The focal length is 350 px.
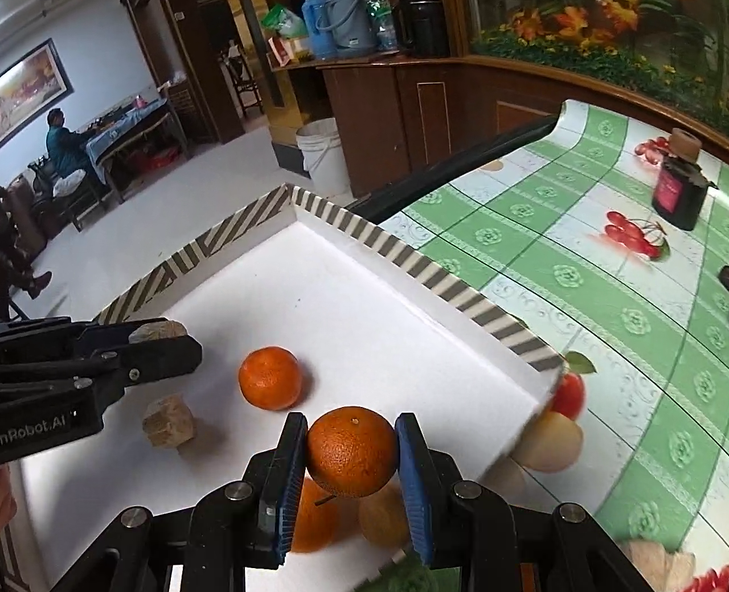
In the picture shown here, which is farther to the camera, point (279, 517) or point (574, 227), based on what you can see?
point (574, 227)

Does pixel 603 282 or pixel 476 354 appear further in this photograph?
pixel 603 282

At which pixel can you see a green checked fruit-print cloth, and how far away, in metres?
[627,329], 0.175 metres

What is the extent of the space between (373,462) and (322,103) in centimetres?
202.3

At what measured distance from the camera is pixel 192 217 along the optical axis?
6.790 feet

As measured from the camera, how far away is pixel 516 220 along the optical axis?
0.866ft

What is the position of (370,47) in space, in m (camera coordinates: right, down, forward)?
(0.040, -1.012, 1.164)

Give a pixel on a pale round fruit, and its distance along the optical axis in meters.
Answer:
(382, 517), 0.111 meters

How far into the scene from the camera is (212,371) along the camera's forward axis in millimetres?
192

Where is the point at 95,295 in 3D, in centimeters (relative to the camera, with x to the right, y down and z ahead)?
(-165.7, -5.2, 171.4)

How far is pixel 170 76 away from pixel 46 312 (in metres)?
3.19

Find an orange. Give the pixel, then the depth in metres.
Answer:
(352,452), 0.095 metres

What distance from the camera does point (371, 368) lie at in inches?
7.15

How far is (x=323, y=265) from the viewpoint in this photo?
23.7 centimetres

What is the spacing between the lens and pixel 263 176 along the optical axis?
2259mm

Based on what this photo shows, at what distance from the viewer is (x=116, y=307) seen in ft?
0.64

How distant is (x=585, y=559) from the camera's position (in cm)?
4.4

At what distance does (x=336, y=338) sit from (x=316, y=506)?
99mm

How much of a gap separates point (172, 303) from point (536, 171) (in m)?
0.36

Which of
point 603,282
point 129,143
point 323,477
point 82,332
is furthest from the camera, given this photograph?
point 129,143
